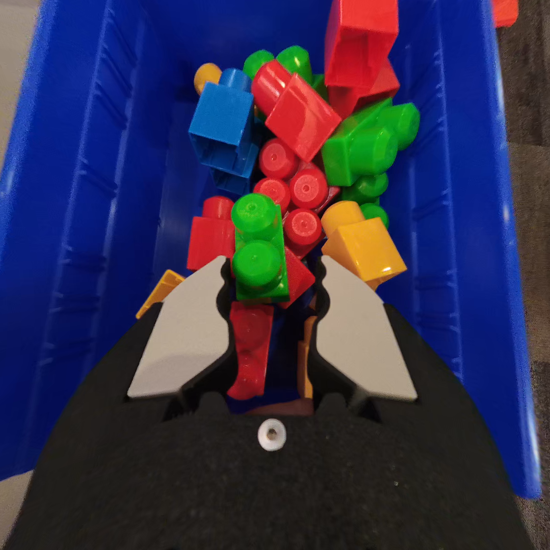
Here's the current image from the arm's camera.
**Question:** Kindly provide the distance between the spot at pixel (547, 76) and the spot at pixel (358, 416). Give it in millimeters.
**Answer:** Best guess: 2034 millimetres.

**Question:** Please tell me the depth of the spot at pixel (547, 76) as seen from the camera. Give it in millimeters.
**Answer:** The camera is 1167 millimetres from the spot at pixel (547, 76).

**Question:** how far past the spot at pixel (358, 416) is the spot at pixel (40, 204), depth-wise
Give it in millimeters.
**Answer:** Looks like 35 millimetres.

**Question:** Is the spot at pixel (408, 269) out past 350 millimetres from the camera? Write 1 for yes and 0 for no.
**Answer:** 0

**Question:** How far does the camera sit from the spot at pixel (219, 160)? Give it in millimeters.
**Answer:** I'd estimate 167 millimetres.

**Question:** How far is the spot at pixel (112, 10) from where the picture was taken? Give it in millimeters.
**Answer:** 134 millimetres from the camera.

